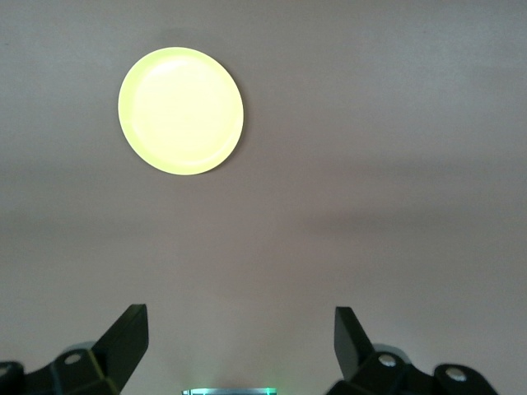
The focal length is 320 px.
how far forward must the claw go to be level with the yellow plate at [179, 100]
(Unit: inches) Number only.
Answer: 13.3
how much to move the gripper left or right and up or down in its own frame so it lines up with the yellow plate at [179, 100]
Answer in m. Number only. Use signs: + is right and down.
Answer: -0.115, -0.170
